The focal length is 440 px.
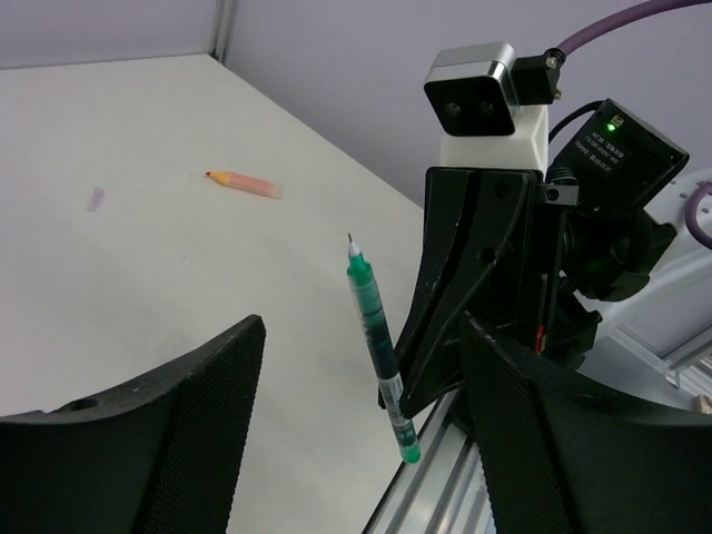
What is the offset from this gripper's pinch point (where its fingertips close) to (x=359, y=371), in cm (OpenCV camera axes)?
(0.0, 9.0, 31.3)

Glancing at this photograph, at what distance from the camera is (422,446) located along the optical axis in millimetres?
429

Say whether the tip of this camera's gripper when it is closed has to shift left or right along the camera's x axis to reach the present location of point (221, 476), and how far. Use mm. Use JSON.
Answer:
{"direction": "left", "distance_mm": 32}

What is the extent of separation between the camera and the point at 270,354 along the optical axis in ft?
1.426

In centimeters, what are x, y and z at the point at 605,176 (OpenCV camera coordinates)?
(14.3, -5.4, 25.3)

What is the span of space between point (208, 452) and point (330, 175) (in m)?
0.641

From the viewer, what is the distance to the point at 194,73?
2.515ft

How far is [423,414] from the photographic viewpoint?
459mm

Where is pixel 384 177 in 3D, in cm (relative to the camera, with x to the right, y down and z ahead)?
(4.3, -17.4, 82.9)

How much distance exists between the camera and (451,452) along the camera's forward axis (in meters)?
0.436

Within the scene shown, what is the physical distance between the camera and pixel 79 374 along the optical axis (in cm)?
35.1

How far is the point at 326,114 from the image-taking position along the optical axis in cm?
83.4

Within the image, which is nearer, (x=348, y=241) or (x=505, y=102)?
(x=505, y=102)

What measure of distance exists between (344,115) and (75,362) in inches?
24.50

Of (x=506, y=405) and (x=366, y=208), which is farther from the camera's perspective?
(x=366, y=208)

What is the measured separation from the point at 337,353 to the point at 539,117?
0.322 m

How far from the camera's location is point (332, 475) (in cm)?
37.5

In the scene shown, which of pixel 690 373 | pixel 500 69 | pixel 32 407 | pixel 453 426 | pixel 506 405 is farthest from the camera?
pixel 690 373

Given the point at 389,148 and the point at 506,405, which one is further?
the point at 389,148

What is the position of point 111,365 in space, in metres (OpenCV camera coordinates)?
(-0.212, 0.082, 0.366)

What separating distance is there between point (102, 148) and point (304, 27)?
429 mm

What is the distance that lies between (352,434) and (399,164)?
53.2 cm

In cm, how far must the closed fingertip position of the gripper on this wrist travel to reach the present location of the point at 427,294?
6.7

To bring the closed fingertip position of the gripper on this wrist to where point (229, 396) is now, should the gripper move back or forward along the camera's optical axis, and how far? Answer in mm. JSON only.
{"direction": "back", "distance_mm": 38}

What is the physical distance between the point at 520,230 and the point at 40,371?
0.370 meters

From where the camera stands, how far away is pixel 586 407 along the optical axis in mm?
71

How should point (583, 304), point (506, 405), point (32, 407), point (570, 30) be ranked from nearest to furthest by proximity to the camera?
point (506, 405) → point (32, 407) → point (583, 304) → point (570, 30)
